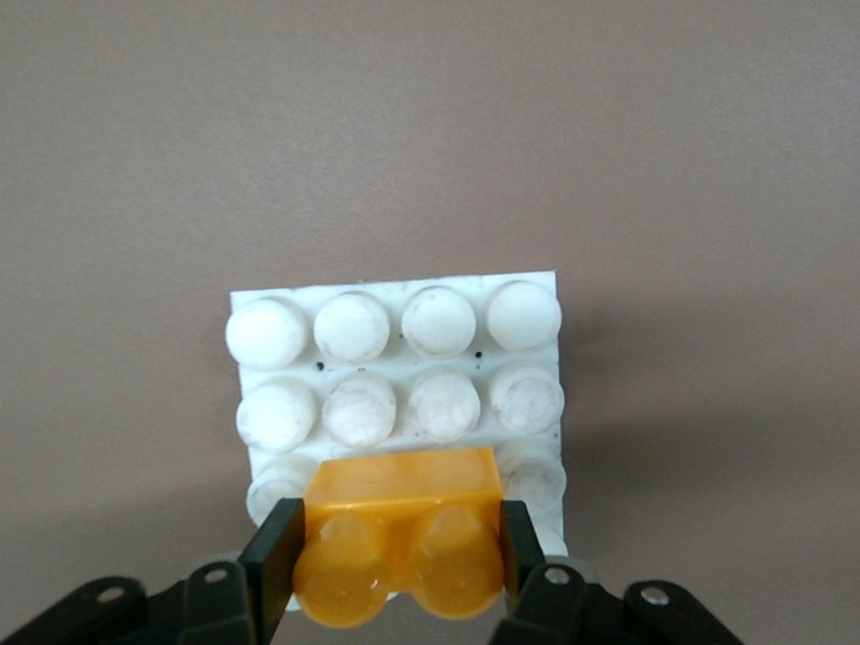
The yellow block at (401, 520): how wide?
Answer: I'd estimate 5.3 cm.
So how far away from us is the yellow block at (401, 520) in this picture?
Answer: 15.1 cm or so.
